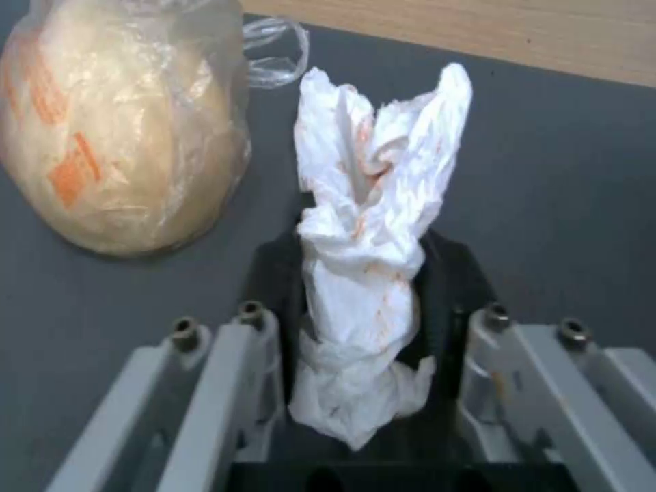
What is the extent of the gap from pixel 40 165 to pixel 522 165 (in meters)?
0.18

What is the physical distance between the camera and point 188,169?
112mm

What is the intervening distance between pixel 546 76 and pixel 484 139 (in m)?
0.07

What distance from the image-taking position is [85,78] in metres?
0.09

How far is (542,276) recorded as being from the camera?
0.12 meters

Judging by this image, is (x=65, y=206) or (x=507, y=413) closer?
(x=507, y=413)

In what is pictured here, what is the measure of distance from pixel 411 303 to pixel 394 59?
0.426ft

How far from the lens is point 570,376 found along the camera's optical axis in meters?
0.06

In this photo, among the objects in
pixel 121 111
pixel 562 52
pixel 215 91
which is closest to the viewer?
pixel 121 111

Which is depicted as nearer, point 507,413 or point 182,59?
point 507,413

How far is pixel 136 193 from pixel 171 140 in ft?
0.05

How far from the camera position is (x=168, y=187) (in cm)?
10.8

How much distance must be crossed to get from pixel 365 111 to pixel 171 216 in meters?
0.07

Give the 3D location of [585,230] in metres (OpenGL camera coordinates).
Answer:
(0.100, 0.005, -0.127)

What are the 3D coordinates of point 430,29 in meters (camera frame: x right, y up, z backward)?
(0.064, 0.104, -0.209)

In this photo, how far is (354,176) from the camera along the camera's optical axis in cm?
11.2

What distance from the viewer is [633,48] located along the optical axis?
0.21 meters

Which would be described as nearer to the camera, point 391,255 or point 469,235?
point 391,255

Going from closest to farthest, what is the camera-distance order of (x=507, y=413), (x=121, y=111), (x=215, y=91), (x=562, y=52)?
(x=507, y=413)
(x=121, y=111)
(x=215, y=91)
(x=562, y=52)

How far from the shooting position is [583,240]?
125mm

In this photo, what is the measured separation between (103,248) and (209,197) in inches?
1.45

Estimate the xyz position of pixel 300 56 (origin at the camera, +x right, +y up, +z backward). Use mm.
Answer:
(-16, 81, -189)

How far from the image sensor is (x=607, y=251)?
12.3 cm
